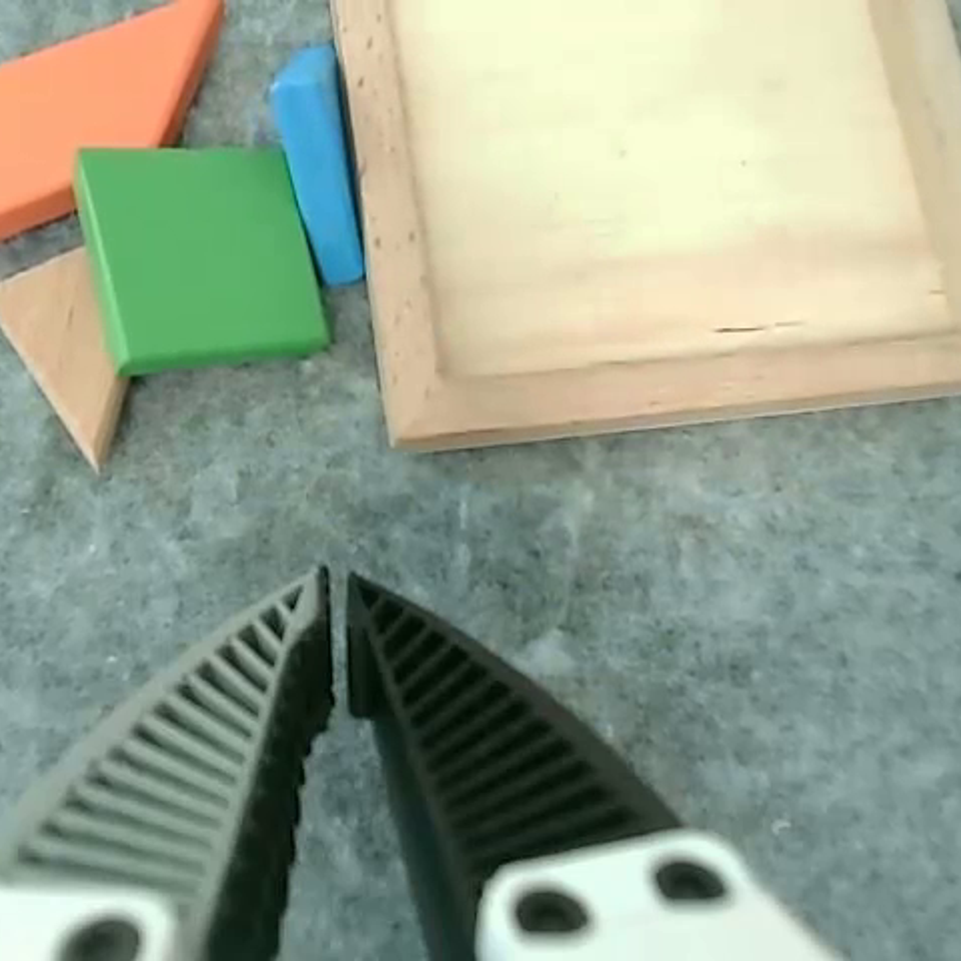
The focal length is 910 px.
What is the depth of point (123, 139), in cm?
16.3
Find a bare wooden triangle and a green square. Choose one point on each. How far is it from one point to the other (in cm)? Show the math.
Bare wooden triangle: pixel (65, 351), depth ≈ 15.4 cm
Green square: pixel (197, 259), depth ≈ 15.2 cm
Offset in the image plane ≈ 2.7 cm
Depth offset = 15.4 - 15.2 = 0.2 cm
Distance = sqrt(offset in the image plane^2 + depth offset^2) = sqrt(2.7^2 + 0.2^2) = 2.7 cm
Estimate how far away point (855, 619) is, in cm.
15.9
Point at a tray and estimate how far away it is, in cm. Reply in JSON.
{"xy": [405, 301], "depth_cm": 15.7}
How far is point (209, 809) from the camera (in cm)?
8.7
